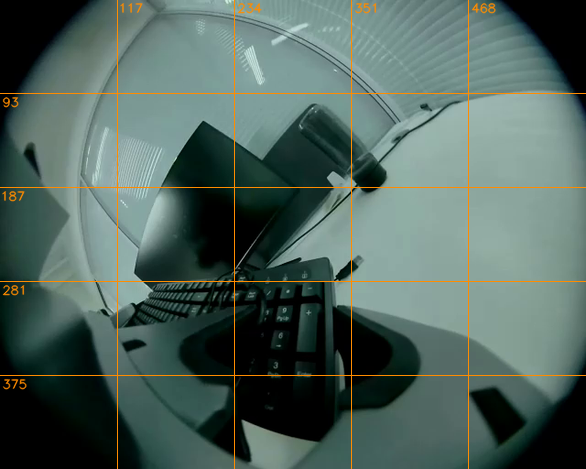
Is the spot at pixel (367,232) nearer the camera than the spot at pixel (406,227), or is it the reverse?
spot at pixel (406,227)
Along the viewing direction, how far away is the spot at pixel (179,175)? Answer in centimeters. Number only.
32.4
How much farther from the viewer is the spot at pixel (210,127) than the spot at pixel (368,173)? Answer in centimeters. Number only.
5.7
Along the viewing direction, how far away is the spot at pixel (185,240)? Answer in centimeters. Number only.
36.6
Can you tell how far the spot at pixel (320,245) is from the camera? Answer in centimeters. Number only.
32.4
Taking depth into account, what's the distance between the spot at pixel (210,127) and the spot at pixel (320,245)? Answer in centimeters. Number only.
46.1
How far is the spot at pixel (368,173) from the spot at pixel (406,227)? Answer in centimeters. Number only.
15.0
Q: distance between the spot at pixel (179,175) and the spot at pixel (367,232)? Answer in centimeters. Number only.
51.0
